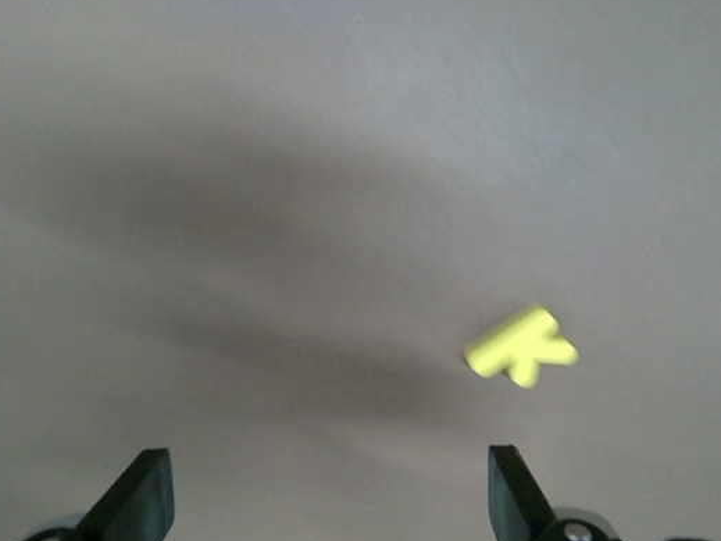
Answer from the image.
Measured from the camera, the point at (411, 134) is 7.0 inches away.
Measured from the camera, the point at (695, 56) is 6.8 inches away.
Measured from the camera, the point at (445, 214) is 7.3 inches away.
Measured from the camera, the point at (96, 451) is 8.2 inches away.
